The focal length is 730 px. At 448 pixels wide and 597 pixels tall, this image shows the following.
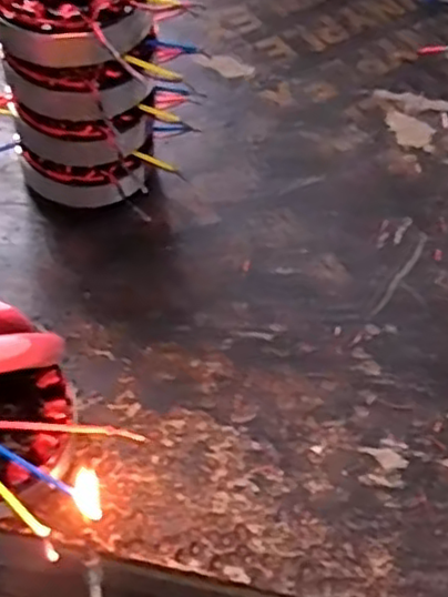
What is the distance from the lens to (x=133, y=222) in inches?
18.11

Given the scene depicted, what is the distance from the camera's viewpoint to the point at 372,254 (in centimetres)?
47.1

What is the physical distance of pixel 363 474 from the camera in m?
0.40

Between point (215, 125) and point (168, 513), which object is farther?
point (215, 125)

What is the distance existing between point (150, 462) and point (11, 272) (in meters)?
0.14

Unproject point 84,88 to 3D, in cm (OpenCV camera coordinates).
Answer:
(-7.2, -10.9, 36.9)

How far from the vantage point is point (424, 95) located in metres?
0.55

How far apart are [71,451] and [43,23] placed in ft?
0.71

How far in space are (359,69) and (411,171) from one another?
0.11 meters

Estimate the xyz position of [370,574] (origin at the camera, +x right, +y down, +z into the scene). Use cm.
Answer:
(7.1, 13.4, 37.0)

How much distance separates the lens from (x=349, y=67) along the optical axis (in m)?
0.56

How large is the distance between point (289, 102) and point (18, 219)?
21.8 cm

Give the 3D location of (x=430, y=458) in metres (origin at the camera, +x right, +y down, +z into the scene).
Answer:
(0.111, 0.086, 0.404)

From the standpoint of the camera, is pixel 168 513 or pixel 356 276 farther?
pixel 356 276

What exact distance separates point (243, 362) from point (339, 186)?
15.2 cm

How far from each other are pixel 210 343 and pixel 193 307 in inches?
1.00

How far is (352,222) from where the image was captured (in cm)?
48.3

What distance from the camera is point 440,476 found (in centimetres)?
39.9

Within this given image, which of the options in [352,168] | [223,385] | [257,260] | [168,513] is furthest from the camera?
[352,168]

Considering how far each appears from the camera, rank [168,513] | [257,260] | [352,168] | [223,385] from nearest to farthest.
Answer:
[168,513], [223,385], [257,260], [352,168]

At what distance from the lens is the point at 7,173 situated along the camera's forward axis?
1.550ft

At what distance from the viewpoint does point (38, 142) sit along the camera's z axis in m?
0.43
